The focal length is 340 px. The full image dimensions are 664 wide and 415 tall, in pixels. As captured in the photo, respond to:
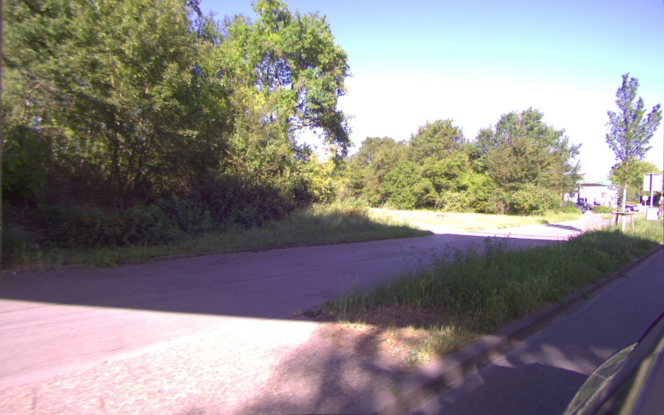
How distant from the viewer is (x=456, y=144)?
45872mm

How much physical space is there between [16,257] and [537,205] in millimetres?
33769

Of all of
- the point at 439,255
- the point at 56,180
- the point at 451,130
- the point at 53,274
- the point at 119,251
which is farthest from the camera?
the point at 451,130

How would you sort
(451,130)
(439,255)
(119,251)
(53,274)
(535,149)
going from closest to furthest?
1. (53,274)
2. (119,251)
3. (439,255)
4. (535,149)
5. (451,130)

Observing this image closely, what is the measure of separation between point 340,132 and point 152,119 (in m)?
9.47

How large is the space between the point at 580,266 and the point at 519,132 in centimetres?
3972

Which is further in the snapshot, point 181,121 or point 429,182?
point 429,182

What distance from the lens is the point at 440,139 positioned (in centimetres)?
4561

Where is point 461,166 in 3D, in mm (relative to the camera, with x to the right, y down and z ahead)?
(15523, -4141, 39826)

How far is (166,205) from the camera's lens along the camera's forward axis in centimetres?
979

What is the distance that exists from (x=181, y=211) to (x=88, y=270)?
3.54 meters

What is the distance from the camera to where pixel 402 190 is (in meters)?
44.6

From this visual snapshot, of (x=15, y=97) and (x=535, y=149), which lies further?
(x=535, y=149)

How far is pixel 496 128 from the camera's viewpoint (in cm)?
4427

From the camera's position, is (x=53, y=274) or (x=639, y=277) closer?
(x=53, y=274)

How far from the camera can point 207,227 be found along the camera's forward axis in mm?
10056

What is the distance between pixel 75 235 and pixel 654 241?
1671 cm

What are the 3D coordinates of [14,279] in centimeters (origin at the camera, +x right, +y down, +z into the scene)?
(-475, 112, 521)

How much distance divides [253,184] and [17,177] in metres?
6.13

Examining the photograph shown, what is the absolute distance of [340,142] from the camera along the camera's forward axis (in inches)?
696

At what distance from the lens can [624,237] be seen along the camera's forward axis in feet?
34.6

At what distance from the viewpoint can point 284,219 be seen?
12.2 meters

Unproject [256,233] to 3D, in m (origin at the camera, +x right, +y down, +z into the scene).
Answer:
(-2.00, 0.80, 9.66)
